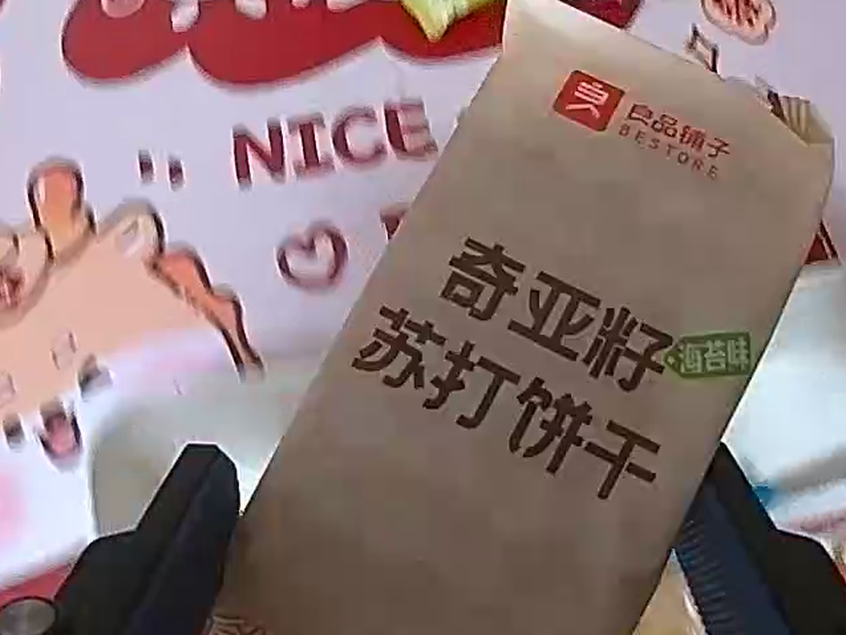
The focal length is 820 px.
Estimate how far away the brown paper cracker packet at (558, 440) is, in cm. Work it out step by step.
True size ≈ 5.5 cm
Edges: (338, 336), (688, 501)
Apparent size = √((688 - 338)² + (501 - 336)²) = 387 px
Depth = focal length × true size / apparent size = 820 × 5.5 / 387 = 11.7 cm
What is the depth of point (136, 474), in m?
0.237
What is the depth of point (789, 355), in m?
0.332
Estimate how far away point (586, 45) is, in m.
0.127
